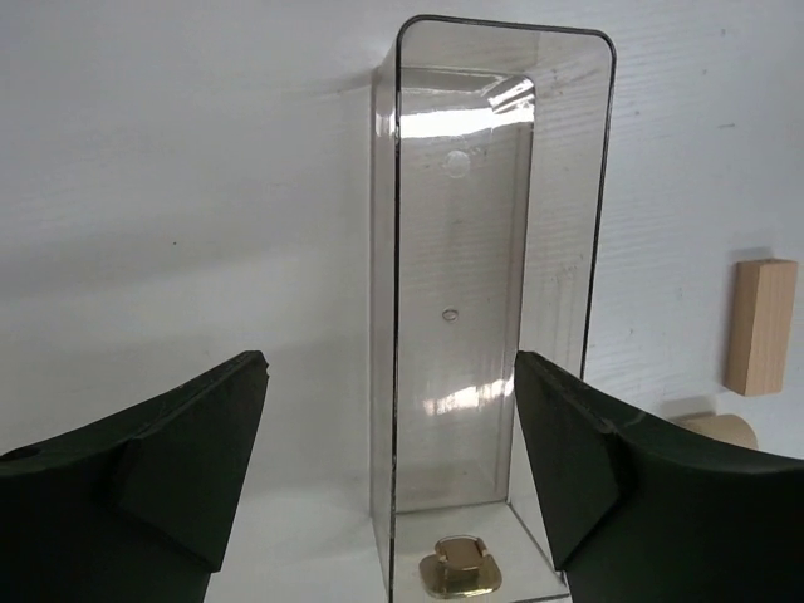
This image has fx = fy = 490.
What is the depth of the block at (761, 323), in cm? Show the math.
Physical size ≈ 7.6 cm
Edge pixels: (754, 394), (768, 259)
Size in the image = √((768 - 754)² + (394 - 259)²) = 136 px
Depth = focal length · physical size / size in the image = 490 · 7.6 / 136 = 27.4 cm
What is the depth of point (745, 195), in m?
0.259
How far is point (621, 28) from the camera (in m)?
0.226
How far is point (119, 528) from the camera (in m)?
0.075
